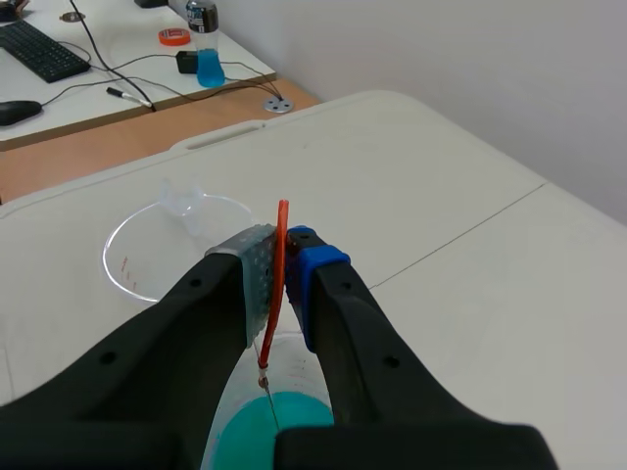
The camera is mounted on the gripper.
I'd like the distance from the camera to pixel [395, 313]. 31.1 cm.
Identify the one closer to the camera: pixel [311, 146] or the orange handle at [281, 284]. The orange handle at [281, 284] is in front.
Pixel [263, 218] and pixel [605, 148]: which of them is farther from the lens? Pixel [605, 148] is farther.
Find how much deeper pixel [323, 95] is than pixel [279, 153] in this image. Around 50.0 cm, I think.
camera to pixel [357, 84] distance pls It's 84.0 cm away.
Measure how far pixel [279, 153] and the orange handle at [281, 284] are from each other. I'd say 34.6 cm.
